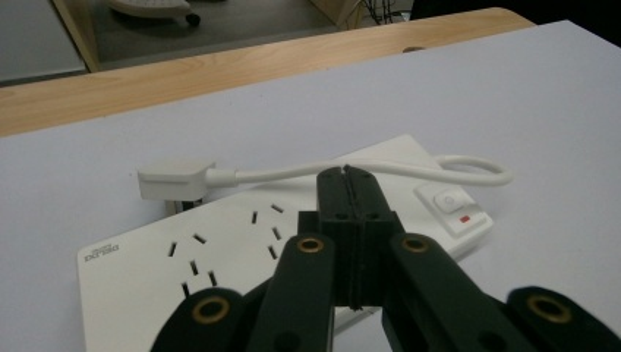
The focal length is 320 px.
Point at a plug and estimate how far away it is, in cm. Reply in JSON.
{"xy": [172, 179], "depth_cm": 16.9}
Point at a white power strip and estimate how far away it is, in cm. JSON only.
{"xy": [210, 247], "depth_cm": 16.1}
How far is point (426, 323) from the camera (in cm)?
5.7
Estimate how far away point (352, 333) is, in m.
0.165
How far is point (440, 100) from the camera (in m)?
0.301
